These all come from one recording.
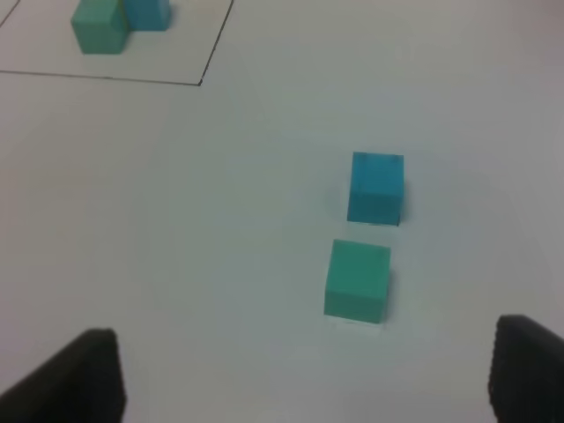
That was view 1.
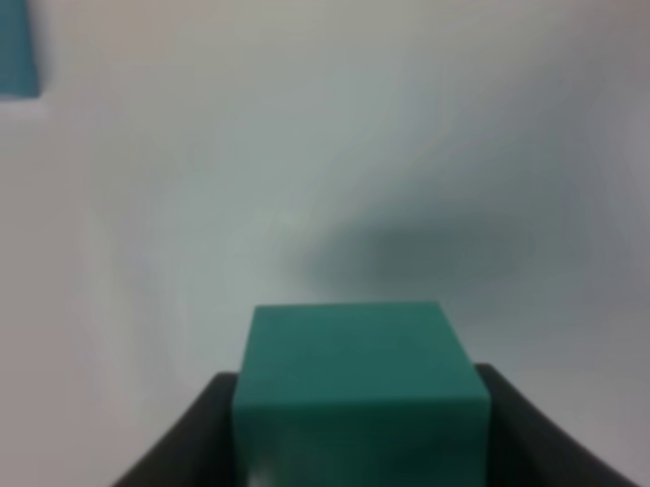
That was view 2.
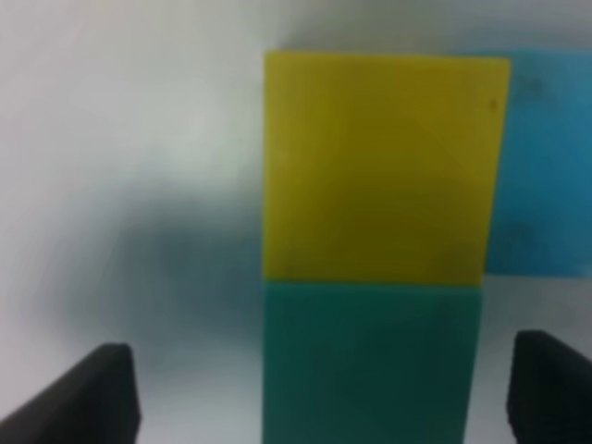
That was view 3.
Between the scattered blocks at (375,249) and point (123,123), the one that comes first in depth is the scattered blocks at (375,249).
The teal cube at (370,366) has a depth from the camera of 0.112 m.
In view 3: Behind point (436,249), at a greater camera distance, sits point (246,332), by 0.040 m.
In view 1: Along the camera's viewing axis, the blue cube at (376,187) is 0.404 m out.
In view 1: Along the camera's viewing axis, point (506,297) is 0.391 m out.
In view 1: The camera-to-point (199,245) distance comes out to 0.423 m.
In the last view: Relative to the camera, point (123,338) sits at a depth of 0.145 m.
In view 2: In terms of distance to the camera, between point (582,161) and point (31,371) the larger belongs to point (31,371).
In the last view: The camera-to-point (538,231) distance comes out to 0.138 m.
